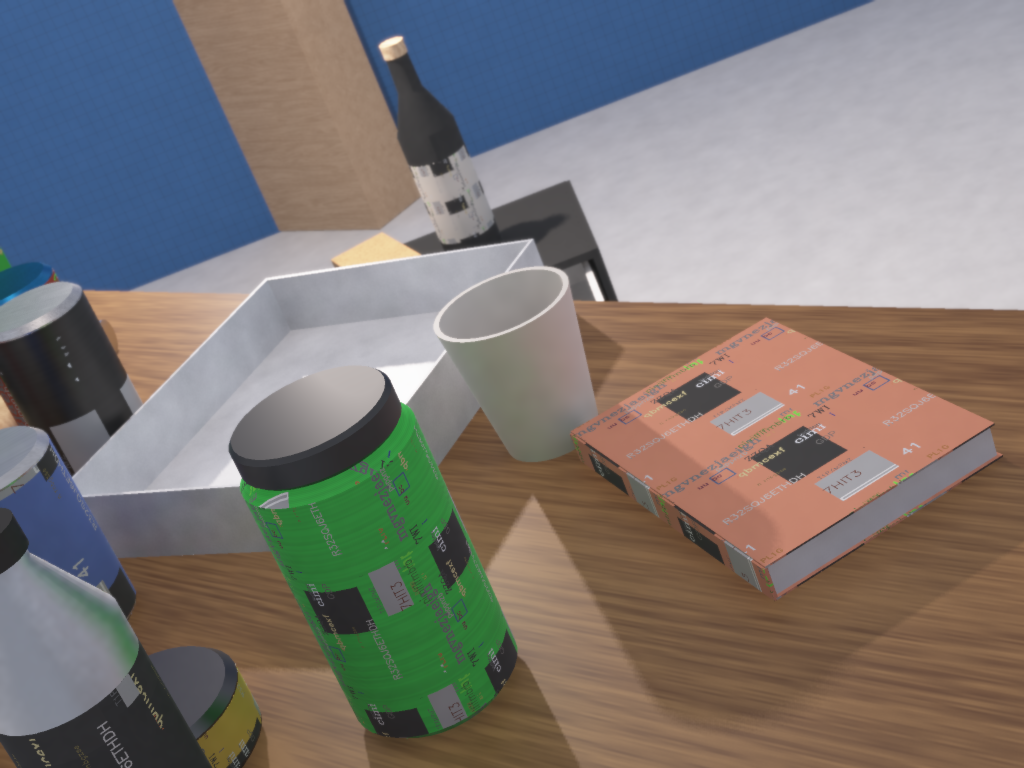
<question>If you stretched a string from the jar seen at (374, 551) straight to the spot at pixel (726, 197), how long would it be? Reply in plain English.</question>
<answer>The spot at pixel (726, 197) lies at a distance from the jar seen at (374, 551) of about 2592 millimetres.</answer>
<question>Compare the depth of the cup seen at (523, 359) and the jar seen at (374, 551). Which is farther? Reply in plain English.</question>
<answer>Of the cup seen at (523, 359) and the jar seen at (374, 551), the more remote from the camera is the cup.</answer>
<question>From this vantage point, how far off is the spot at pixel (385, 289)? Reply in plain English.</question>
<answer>Looking through the camera, the spot at pixel (385, 289) is about 1095 millimetres away.</answer>
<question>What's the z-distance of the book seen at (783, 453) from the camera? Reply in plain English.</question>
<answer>The z-distance from the camera to the book seen at (783, 453) is 772 millimetres.</answer>
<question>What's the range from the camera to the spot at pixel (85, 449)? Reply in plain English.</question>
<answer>From the look of it, the spot at pixel (85, 449) is 1010 millimetres from the camera.</answer>
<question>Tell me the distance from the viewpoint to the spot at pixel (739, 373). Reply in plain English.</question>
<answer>From the look of it, the spot at pixel (739, 373) is 850 millimetres from the camera.</answer>
